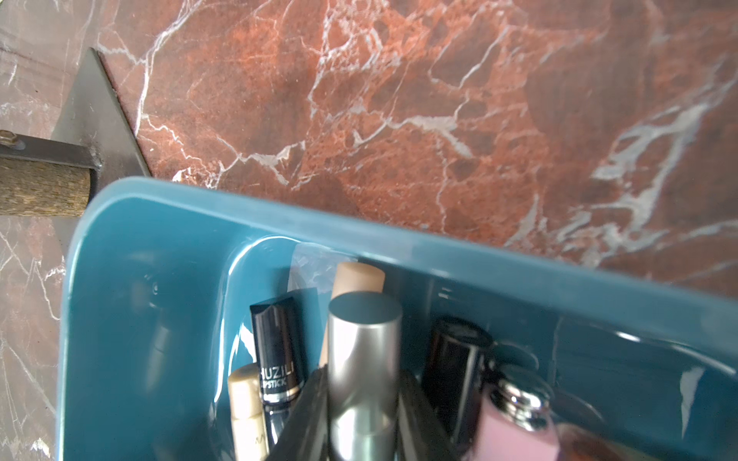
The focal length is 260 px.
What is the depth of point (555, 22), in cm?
8.8
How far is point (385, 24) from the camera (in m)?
0.112
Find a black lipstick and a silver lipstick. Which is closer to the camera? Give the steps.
Black lipstick: at (275, 312), depth ~ 11.9 cm
Silver lipstick: at (365, 315), depth ~ 7.4 cm
Compare the depths: 7.4 < 11.9
Answer: silver lipstick
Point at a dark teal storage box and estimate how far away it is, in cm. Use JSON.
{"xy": [180, 253], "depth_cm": 12.0}
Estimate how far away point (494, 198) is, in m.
0.096
